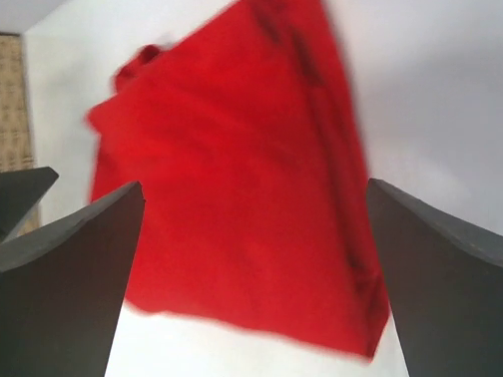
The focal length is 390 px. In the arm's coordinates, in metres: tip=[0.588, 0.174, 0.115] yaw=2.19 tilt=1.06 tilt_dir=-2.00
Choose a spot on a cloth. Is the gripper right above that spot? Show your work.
Cloth: pixel (231, 124)
Spot straight below the gripper: (360, 171)
Gap right in the picture ≈ -0.068 m
Gap up in the picture ≈ 0.027 m
Picture right, in the arm's axes = (cos(yaw), sin(yaw)) = (cos(2.19), sin(2.19)) = (-0.580, 0.814)
Picture up, in the arm's axes = (-sin(yaw), cos(yaw)) = (-0.814, -0.580)
Move = gap right × picture right + gap up × picture up = -0.068 × (-0.580, 0.814) + 0.027 × (-0.814, -0.580) = (0.017, -0.071) m
Goal = tip + move = (0.588, 0.174) + (0.017, -0.071) = (0.605, 0.103) m
Length of the move = √(0.017² + (-0.071)²) = 0.073 m
Lined up (within 0.02 m)? 0.073 ≥ 0.02, so no
